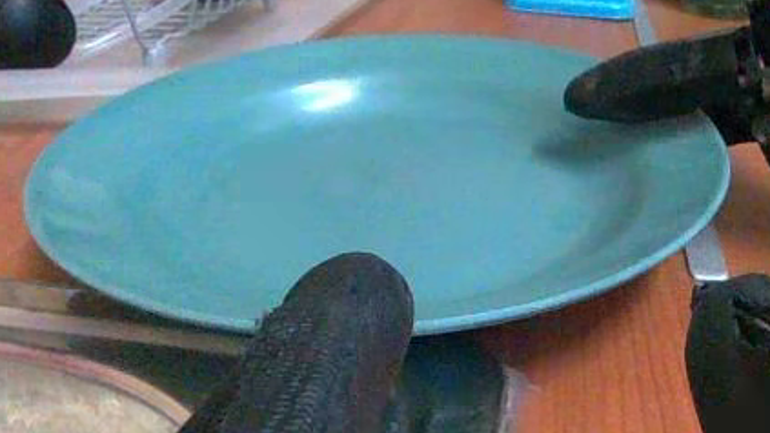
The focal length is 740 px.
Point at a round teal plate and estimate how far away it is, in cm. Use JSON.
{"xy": [430, 153], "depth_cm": 31.3}
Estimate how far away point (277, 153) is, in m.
0.309
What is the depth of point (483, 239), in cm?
25.9
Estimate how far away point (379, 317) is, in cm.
8.6
